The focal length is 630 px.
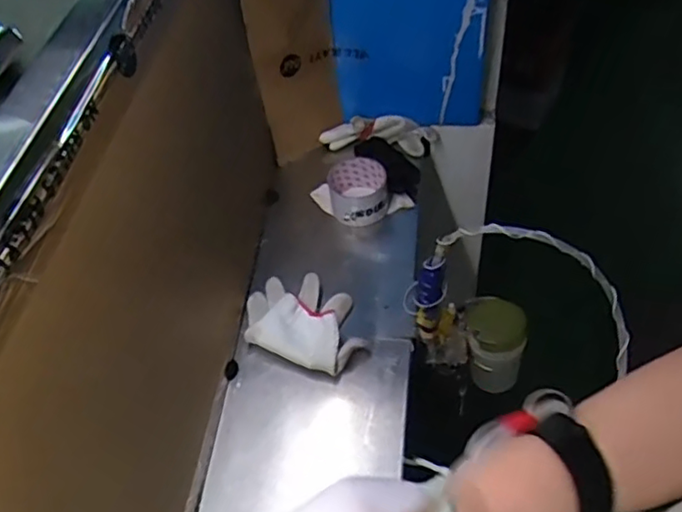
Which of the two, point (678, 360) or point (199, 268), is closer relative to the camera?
point (678, 360)

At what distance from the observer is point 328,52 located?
0.86m

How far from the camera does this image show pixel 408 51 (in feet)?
2.81

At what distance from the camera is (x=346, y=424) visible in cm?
69.8

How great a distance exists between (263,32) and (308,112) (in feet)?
0.50

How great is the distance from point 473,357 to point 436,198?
1.027ft

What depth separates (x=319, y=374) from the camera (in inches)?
28.73

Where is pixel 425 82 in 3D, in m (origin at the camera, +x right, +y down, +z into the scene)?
(0.119, -0.245, 0.893)

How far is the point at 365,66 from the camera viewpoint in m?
0.89

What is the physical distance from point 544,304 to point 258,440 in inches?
30.86

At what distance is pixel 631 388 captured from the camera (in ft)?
1.18

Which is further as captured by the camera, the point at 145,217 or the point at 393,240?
the point at 393,240

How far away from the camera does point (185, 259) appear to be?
0.76 m

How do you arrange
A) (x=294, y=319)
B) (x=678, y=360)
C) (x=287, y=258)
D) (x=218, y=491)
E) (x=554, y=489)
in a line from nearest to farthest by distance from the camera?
(x=554, y=489) < (x=678, y=360) < (x=218, y=491) < (x=294, y=319) < (x=287, y=258)

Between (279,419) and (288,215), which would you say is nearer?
(279,419)

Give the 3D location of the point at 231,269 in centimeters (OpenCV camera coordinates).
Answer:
(-14.0, 1.8, 80.9)

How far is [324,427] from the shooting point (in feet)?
2.29

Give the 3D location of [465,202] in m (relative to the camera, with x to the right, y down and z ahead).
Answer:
(0.206, -0.089, 1.044)

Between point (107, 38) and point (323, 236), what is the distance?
0.44 meters

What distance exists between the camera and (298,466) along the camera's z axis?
67.8 centimetres

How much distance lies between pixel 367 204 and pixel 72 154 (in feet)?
1.53

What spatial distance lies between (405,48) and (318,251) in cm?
29.7

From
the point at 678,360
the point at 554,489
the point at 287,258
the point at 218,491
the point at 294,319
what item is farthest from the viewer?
the point at 287,258
